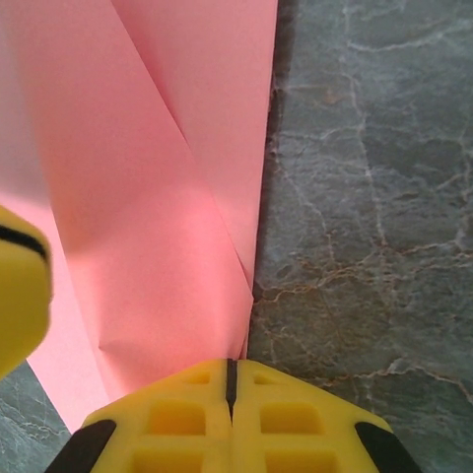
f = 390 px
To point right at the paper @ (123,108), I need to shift 2.6 cm to the left and 6.0 cm up.
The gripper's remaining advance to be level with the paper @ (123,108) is 2.3 cm.
